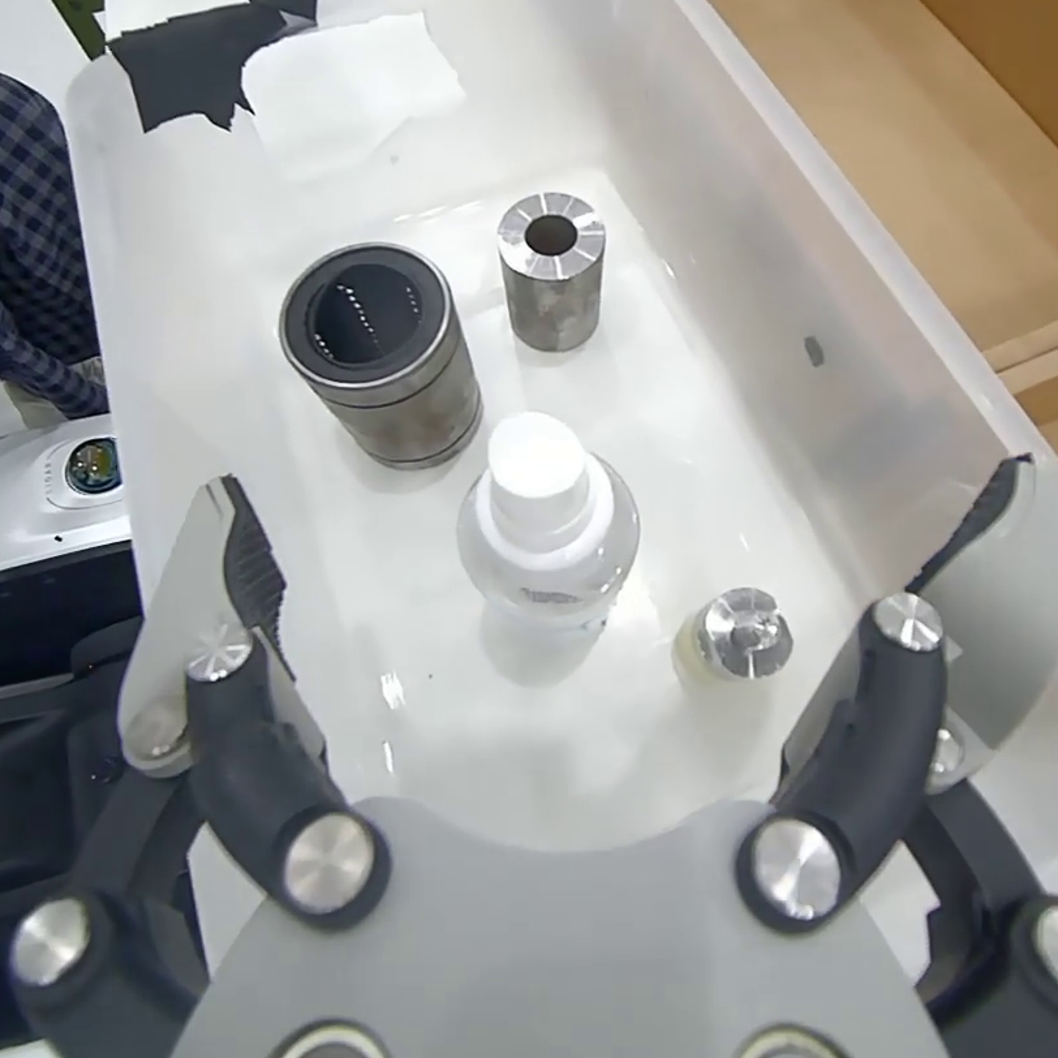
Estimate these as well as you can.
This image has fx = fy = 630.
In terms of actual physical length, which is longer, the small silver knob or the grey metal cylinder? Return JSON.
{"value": "grey metal cylinder"}
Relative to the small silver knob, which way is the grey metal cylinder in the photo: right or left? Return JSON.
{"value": "left"}
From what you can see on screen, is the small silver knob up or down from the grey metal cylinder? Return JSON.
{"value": "down"}
